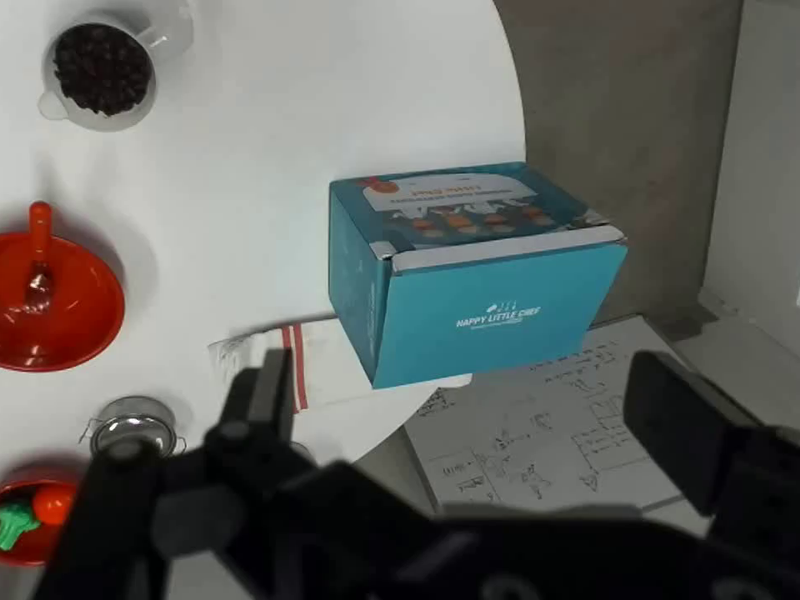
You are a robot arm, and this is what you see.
Can the hand, opened 60 cm, get around the teal box? Yes
Compute the depth of the striped towel in camera coordinates. Use centimetres. 78.6 cm or so.
Next, the distance between the fork located at (x=40, y=236) and the teal box located at (x=493, y=321). Use centimetres. Roughly 40.7 cm in a straight line.
Can you tell how far the fork is from the camera? Use centimetres. 51.9 cm or so.
How far back from the lens is the teal box? Use centimetres. Its depth is about 57.1 cm.
